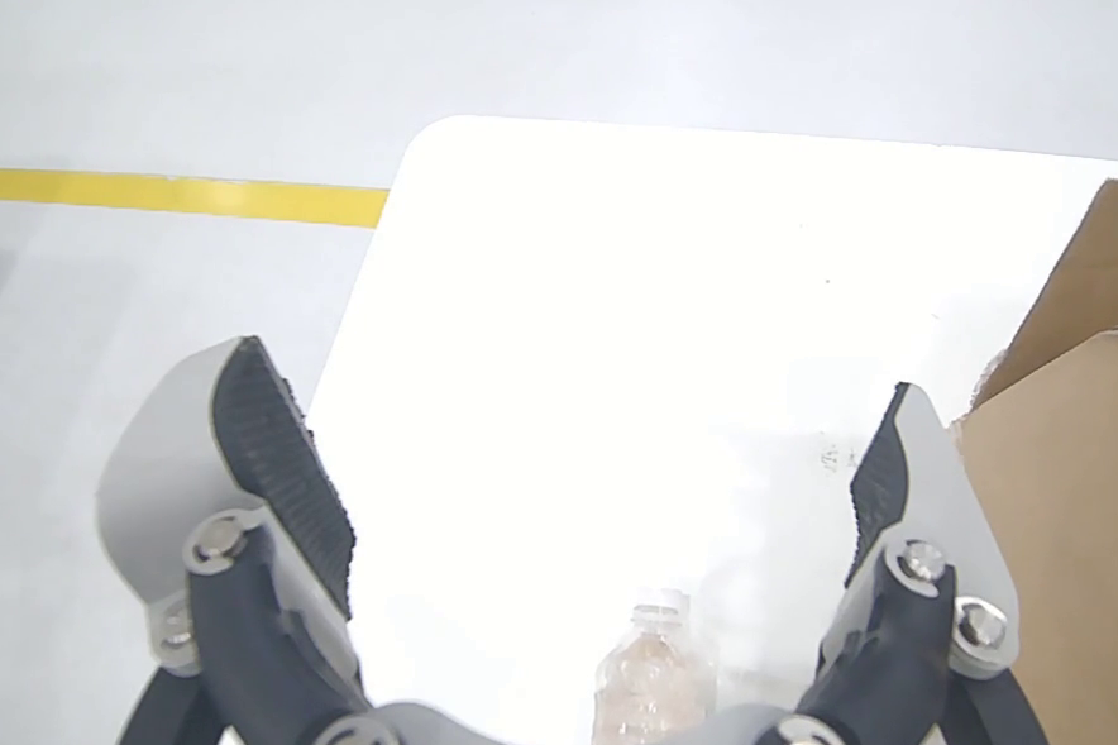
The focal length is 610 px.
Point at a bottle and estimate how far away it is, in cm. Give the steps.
Location: (654, 686)
Endpoints: (597, 671), (713, 671)
Apparent size = 713 - 597 = 116 px
Actual size ~ 7.5 cm
Depth = focal length * actual size / apparent size = 610 * 7.5 / 116 = 39.4 cm
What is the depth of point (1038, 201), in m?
0.47
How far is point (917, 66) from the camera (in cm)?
126.2
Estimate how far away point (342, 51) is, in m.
1.51
